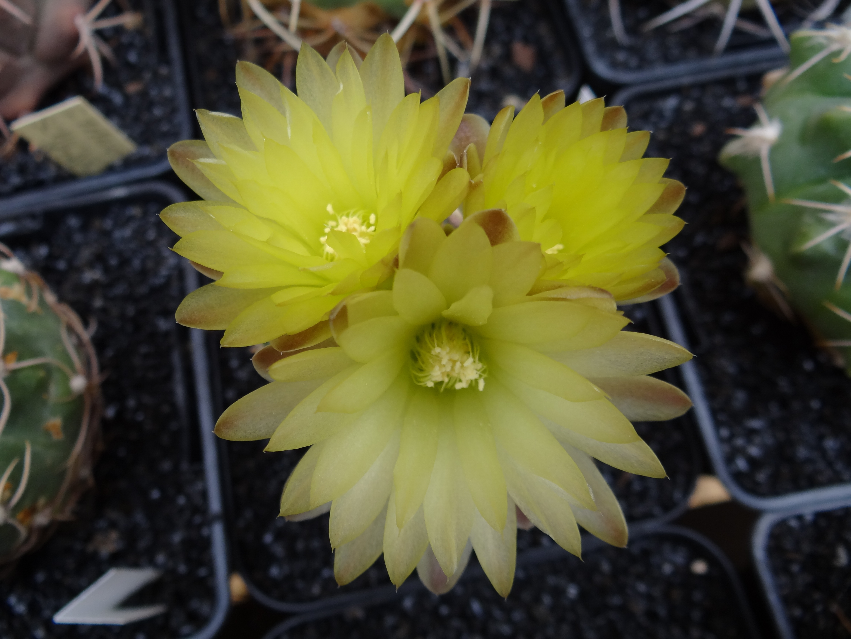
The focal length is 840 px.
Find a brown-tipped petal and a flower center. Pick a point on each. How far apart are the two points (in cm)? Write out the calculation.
Brown-tipped petal: at (625, 356), depth ~ 10.3 cm
Flower center: at (447, 358), depth ~ 10.9 cm
Difference across the image ~ 2.2 cm
Depth difference = 10.9 - 10.3 = 0.6 cm
Straight-line distance = sqrt(difference across the image**2 + depth difference**2) = sqrt(2.2**2 + 0.6**2) = 2.3 cm
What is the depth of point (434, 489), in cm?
10.8
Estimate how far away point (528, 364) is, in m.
0.105
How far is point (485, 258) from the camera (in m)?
0.096
